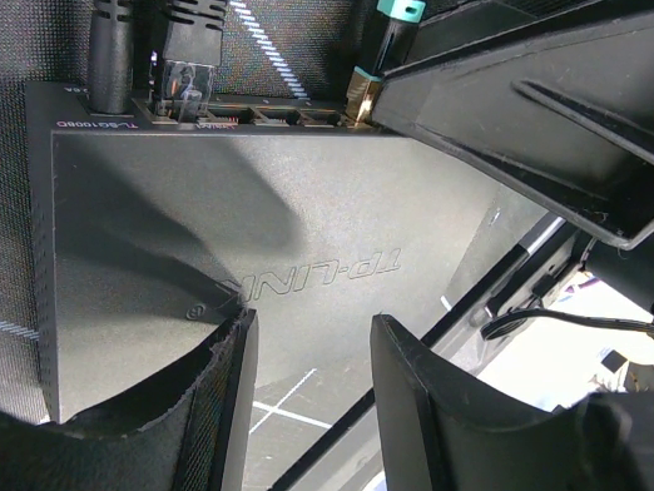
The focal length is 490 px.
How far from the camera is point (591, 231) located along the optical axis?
0.439 ft

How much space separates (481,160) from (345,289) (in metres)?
0.067

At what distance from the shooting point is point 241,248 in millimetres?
132

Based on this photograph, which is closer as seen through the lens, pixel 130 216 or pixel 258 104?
pixel 130 216

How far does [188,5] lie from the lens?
0.317 feet

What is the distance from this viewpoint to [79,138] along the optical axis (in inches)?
3.59

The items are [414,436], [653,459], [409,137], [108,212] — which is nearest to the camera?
[653,459]

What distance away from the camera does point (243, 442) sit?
0.395ft

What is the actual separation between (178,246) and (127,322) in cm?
2.4

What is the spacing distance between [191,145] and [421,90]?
0.195 feet

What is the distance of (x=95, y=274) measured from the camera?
110mm

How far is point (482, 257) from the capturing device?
28.7 cm

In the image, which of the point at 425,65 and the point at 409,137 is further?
the point at 409,137

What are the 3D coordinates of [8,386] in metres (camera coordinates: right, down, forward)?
(-0.096, 0.042, 0.145)

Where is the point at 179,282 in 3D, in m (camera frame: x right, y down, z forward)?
(-0.038, 0.010, 0.126)

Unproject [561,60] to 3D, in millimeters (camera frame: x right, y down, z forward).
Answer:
(55, -44, 116)

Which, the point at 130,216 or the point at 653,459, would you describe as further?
the point at 130,216

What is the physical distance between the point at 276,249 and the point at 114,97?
0.060 metres

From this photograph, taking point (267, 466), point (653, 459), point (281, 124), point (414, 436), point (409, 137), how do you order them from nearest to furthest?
point (653, 459) < point (414, 436) < point (281, 124) < point (409, 137) < point (267, 466)

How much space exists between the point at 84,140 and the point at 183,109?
23 millimetres

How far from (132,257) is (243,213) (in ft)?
0.096

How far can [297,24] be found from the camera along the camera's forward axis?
0.432 feet

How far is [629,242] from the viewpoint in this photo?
5.16 inches
